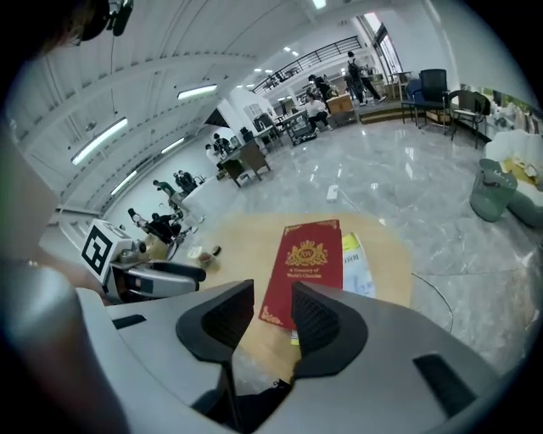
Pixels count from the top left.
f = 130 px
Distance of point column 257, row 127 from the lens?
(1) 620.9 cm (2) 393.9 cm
2
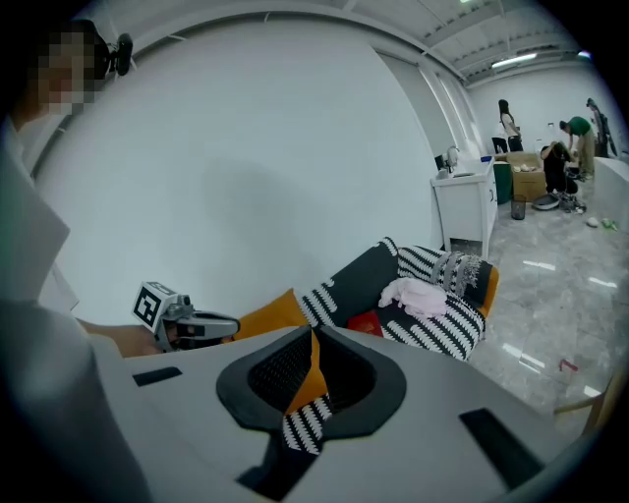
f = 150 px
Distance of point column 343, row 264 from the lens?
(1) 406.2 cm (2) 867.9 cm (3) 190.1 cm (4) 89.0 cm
4
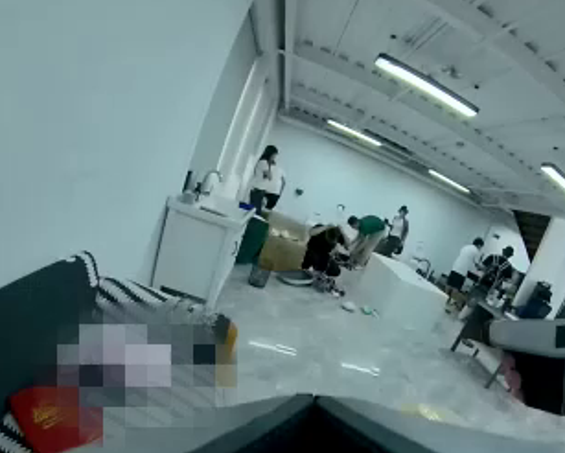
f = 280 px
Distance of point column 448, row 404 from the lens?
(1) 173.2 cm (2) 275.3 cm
1
